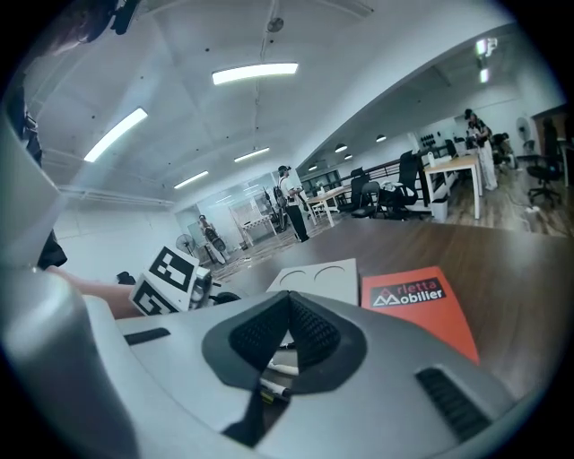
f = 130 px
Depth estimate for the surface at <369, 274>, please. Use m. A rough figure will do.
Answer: About 0.32m from the camera.
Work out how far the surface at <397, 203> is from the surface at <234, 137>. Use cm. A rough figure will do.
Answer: I get 481cm.
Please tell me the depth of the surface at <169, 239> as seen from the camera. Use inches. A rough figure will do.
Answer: I'd estimate 149in.
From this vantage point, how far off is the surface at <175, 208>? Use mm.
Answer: 4360mm, roughly.
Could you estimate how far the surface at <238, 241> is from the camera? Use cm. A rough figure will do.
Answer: Estimated at 502cm.
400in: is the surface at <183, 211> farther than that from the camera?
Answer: Nope
